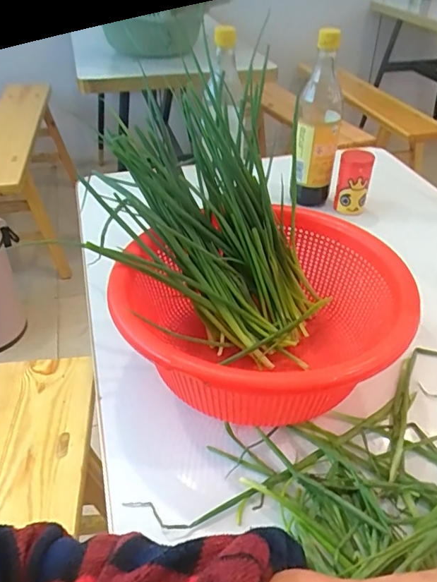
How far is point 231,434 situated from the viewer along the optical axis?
1.471ft

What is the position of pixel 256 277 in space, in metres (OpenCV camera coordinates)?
(0.041, -0.015, 0.534)

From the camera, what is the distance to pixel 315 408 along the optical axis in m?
0.435

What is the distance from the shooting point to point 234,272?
0.528m

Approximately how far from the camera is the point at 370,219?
0.790 meters

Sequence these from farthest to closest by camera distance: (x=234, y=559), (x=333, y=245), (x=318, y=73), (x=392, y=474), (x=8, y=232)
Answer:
(x=8, y=232) > (x=318, y=73) > (x=333, y=245) > (x=392, y=474) > (x=234, y=559)

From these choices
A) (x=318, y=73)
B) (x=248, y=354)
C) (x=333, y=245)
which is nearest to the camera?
(x=248, y=354)

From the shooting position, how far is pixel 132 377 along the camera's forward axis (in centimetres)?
50.4

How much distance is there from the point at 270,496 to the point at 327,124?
545 mm

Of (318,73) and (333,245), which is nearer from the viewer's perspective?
(333,245)

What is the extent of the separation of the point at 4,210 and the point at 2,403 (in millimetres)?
1008

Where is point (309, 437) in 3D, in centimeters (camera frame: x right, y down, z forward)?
(8.2, 13.3, 44.3)

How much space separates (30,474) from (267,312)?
0.457 m

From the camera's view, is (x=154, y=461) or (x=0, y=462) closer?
(x=154, y=461)

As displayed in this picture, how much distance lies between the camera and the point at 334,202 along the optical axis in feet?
2.690

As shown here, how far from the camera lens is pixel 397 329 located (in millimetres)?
405

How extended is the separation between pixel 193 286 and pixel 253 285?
79mm

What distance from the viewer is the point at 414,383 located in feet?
1.636

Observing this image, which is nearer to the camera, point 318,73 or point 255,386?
point 255,386

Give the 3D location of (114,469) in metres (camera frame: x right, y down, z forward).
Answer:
(-0.090, 0.154, 0.424)

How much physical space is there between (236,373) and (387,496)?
0.168 meters

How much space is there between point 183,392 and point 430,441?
0.226 metres

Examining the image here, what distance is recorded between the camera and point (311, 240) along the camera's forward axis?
22.32 inches
